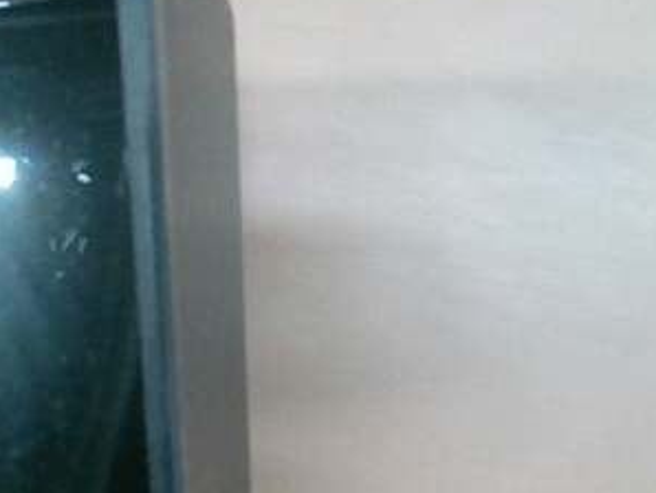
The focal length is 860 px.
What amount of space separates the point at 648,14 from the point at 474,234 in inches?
3.21

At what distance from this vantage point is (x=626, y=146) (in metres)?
0.272

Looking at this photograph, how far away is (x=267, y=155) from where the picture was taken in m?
0.271

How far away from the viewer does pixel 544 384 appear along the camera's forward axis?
27.3 centimetres

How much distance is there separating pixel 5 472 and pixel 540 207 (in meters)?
0.175

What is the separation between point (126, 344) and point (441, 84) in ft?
0.430

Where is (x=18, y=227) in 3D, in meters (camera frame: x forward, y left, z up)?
(0.197, 0.073, 0.004)

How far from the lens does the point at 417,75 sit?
0.271m

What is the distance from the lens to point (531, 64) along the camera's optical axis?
0.271m

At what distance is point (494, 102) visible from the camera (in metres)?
0.271

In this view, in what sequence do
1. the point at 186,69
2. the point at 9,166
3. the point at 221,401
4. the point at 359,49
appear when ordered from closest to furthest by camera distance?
the point at 186,69, the point at 221,401, the point at 9,166, the point at 359,49

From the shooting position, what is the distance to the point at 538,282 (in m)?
0.272

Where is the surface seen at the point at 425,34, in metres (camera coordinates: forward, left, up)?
(0.270, -0.029, 0.063)

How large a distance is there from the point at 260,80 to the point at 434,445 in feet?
0.419

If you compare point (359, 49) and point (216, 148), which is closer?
point (216, 148)

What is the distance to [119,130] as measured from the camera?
0.195 meters

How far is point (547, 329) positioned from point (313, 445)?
0.083 m

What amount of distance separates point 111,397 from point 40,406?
0.69 inches

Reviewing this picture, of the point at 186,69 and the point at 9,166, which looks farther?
the point at 9,166

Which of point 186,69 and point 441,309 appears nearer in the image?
point 186,69

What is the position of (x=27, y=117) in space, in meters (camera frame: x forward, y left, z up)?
(0.196, 0.069, 0.029)

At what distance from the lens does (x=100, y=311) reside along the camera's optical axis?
197 millimetres

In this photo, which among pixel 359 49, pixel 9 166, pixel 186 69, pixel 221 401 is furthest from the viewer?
pixel 359 49
